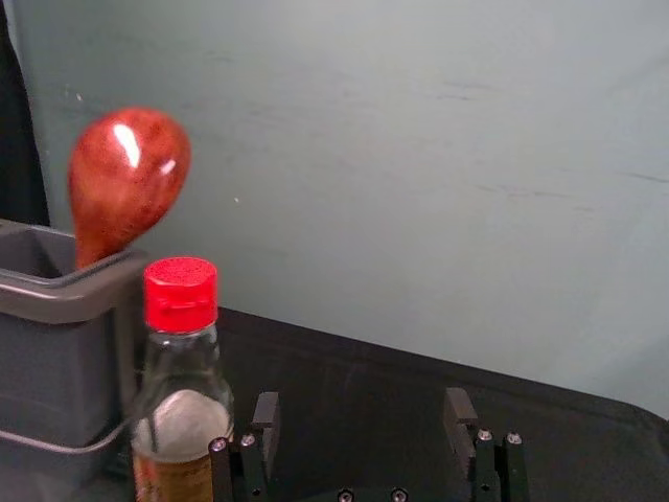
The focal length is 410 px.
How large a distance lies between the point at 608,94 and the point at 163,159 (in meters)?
0.626

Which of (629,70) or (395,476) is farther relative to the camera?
(629,70)

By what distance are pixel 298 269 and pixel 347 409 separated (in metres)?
0.443

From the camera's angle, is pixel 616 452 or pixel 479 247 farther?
pixel 479 247

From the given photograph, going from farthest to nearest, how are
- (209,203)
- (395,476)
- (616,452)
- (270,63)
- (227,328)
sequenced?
(209,203)
(270,63)
(227,328)
(616,452)
(395,476)

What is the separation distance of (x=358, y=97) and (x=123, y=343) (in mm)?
558

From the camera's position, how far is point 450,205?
0.675 meters

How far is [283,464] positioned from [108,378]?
15.4 centimetres

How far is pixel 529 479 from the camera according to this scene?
0.317m

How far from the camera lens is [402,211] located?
69.7 cm

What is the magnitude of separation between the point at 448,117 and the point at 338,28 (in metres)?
0.216

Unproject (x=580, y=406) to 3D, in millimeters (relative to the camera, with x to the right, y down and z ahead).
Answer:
(237, 148, 392)

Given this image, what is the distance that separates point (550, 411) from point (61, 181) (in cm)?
92.8

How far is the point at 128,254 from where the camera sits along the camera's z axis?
0.202 m

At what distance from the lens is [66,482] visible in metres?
0.212

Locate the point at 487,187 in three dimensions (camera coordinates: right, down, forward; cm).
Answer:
(24.4, -10.2, 65.1)

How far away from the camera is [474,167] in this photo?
25.46 inches

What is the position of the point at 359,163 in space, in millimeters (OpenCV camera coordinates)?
(42, -147, 687)

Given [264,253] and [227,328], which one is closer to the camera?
[227,328]

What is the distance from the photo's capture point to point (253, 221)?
0.765 m

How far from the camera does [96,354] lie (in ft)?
0.623

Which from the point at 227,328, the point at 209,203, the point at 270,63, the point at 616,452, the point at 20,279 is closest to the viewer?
the point at 20,279

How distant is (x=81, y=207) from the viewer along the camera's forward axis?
190mm
